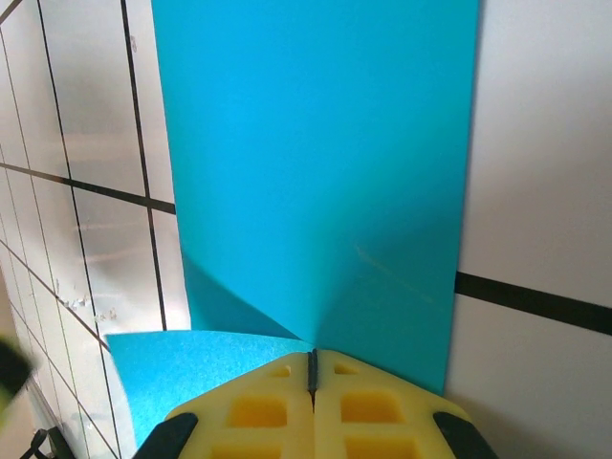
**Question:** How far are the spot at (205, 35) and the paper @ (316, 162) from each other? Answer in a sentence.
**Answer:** The real-world distance between the spot at (205, 35) and the paper @ (316, 162) is approximately 4.9 cm.

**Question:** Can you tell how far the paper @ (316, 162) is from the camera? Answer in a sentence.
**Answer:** Relative to the camera, the paper @ (316, 162) sits at a depth of 8.1 cm.

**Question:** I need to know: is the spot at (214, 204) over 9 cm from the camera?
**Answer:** yes

